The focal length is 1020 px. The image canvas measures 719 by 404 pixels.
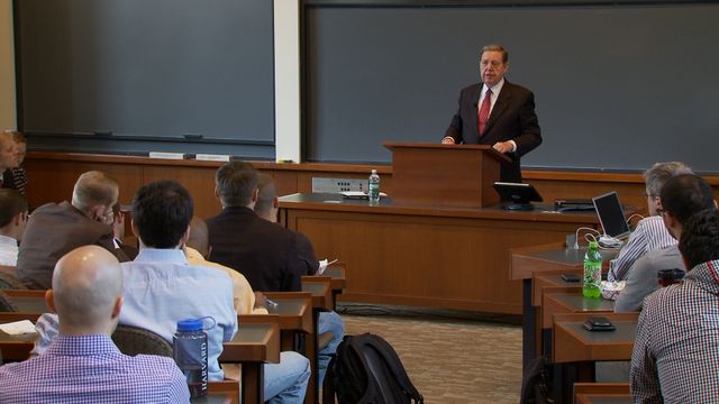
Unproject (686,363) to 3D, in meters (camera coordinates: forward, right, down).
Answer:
(2.42, 0.78, 0.38)

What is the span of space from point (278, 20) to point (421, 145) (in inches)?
113

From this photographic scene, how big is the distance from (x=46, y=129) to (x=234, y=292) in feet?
22.2

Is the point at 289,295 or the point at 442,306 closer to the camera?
the point at 289,295

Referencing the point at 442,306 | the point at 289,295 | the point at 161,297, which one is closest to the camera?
the point at 161,297

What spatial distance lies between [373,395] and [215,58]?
5.75 metres

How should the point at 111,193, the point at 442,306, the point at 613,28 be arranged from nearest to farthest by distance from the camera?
the point at 111,193 → the point at 442,306 → the point at 613,28

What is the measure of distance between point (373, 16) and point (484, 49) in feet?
7.21

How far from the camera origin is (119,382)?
7.58ft

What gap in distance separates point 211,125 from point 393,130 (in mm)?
1727

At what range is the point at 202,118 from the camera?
948 centimetres

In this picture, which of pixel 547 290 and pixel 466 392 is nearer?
pixel 547 290

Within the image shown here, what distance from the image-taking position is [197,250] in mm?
4230

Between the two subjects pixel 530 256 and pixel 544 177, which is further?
pixel 544 177

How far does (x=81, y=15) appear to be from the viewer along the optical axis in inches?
379

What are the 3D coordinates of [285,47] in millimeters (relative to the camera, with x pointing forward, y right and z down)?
(9078, -654, -1372)

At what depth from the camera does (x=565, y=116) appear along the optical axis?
28.2ft

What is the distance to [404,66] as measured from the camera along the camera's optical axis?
8914 mm

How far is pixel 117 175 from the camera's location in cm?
951

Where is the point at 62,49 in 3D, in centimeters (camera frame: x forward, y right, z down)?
(971, -282, -145)

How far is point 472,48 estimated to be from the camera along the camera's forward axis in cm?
869

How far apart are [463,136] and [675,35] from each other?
7.23 feet

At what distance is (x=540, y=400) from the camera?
13.7 ft
